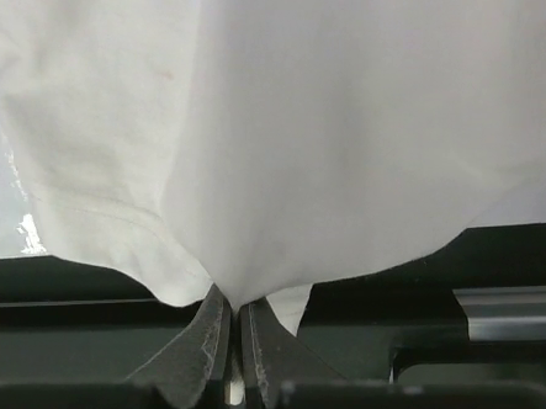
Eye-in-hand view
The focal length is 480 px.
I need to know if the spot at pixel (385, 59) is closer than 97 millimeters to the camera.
nope

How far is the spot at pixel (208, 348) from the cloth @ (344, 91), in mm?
92 millimeters

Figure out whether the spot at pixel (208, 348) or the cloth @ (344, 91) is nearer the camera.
the spot at pixel (208, 348)

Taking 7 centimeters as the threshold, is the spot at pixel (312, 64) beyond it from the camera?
yep

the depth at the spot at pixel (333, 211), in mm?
161 millimeters

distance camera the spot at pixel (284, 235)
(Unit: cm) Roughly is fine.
16 centimeters

